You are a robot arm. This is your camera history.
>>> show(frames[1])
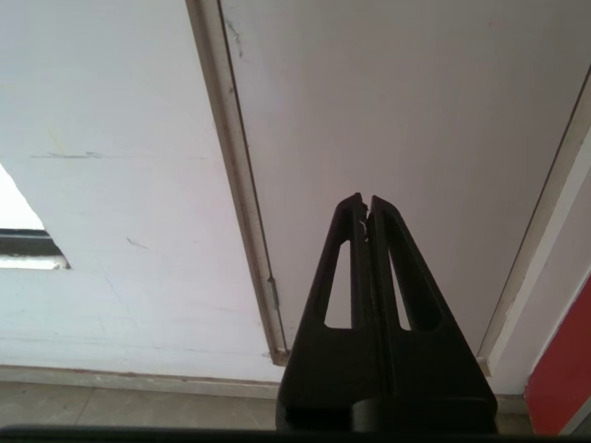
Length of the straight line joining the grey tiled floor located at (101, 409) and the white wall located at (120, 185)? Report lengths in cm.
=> 80 centimetres.
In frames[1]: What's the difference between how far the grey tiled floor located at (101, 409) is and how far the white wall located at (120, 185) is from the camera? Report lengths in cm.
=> 46 centimetres.
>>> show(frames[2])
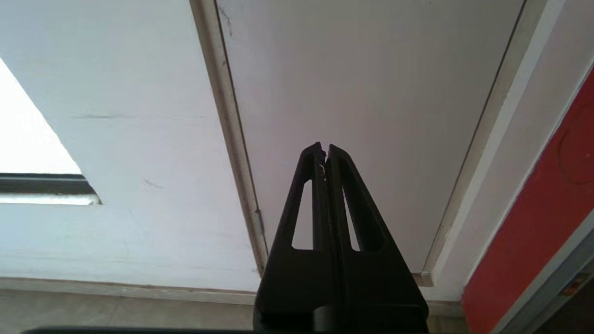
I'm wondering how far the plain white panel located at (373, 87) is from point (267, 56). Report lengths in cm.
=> 21 centimetres.
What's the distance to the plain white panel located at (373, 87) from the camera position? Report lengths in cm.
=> 61 centimetres.
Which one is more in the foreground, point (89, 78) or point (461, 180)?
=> Point (89, 78).
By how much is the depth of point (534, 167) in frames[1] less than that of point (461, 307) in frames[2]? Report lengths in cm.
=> 43 centimetres.
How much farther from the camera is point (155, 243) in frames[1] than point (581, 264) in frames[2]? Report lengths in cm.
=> 24 centimetres.
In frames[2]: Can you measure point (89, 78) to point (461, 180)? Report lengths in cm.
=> 83 centimetres.
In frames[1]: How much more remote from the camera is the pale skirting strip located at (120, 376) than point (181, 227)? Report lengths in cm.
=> 41 centimetres.
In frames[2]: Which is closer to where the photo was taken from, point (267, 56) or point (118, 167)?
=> Point (267, 56).
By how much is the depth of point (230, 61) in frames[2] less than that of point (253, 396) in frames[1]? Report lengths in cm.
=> 55 centimetres.
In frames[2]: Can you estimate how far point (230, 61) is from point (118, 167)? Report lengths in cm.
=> 40 centimetres.
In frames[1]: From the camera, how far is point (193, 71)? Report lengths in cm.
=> 57 centimetres.
